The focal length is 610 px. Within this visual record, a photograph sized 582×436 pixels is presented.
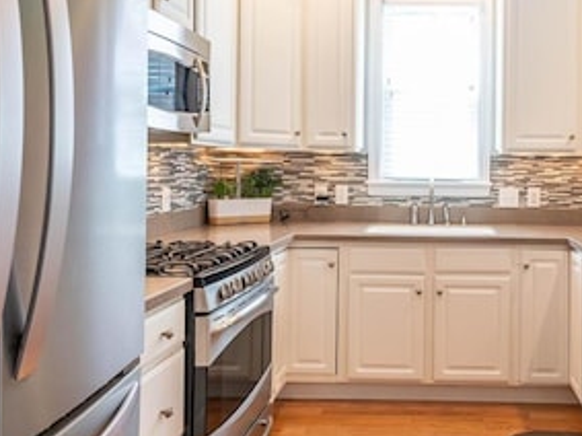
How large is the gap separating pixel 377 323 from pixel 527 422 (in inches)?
34.4

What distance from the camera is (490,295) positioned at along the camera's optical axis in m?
3.01

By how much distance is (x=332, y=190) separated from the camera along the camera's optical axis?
12.3 ft

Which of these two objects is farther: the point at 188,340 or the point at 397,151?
the point at 397,151

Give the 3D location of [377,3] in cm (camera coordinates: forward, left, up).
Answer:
(356, -52, 128)

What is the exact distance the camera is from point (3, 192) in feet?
2.67

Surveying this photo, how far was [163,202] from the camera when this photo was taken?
10.3ft

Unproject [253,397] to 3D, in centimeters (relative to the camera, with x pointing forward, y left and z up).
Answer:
(246, 11, -67)

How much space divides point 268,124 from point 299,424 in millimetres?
1518

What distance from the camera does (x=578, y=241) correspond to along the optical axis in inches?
106

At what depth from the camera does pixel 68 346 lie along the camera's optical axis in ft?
3.64

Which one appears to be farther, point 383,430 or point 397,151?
point 397,151

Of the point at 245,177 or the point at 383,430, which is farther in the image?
the point at 245,177

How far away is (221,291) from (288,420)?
1284 mm

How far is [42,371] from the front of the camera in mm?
1036

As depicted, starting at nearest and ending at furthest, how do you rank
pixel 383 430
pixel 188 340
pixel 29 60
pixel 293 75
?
pixel 29 60
pixel 188 340
pixel 383 430
pixel 293 75

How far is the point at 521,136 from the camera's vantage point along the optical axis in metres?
3.19

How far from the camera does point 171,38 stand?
231 cm

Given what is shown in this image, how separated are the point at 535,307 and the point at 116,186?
7.75 feet

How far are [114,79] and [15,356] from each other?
520 mm

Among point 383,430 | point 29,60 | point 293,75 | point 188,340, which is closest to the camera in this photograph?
point 29,60

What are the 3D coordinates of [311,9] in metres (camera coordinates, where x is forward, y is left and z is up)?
(3.41, -0.12, 1.17)

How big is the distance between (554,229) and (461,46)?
1.23 metres
